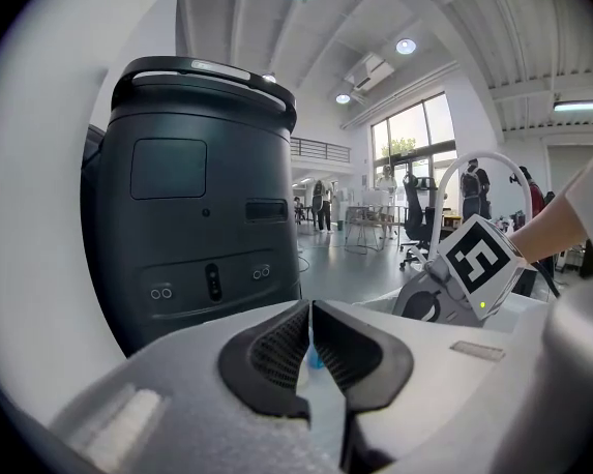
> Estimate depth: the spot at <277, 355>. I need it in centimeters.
It's about 7.0 cm away.
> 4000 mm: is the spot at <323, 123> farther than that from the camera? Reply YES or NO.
YES
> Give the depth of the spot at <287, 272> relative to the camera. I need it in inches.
Approximately 18.4 in.
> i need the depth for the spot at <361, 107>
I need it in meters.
4.230 m.
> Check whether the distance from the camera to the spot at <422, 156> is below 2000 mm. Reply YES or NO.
NO
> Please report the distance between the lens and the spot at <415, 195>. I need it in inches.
Roughly 61.1 in from the viewpoint.
